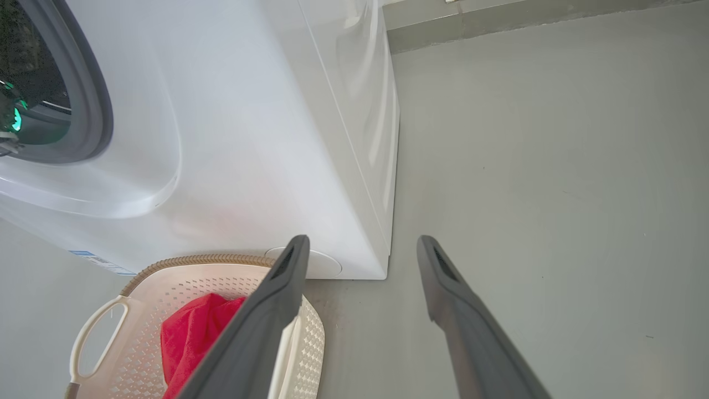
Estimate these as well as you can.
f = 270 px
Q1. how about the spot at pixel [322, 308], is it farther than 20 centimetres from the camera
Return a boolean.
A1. true

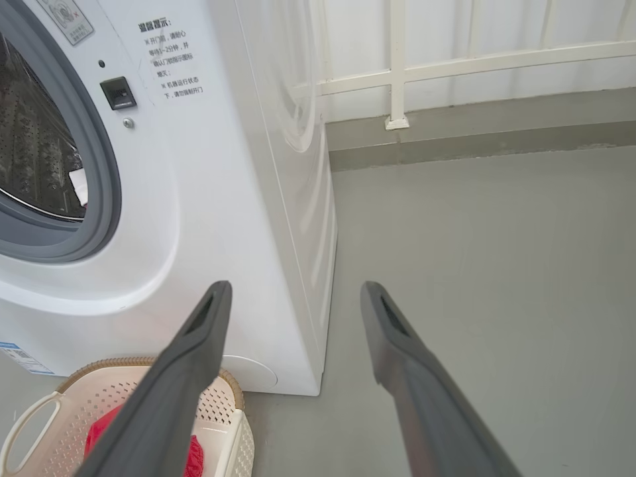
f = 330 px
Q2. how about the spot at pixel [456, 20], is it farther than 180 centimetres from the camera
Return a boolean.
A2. false

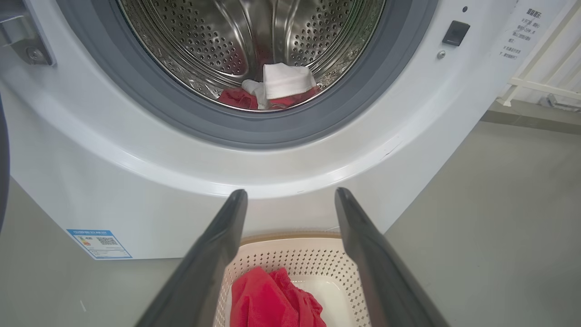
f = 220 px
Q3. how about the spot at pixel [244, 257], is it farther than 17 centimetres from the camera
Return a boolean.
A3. true

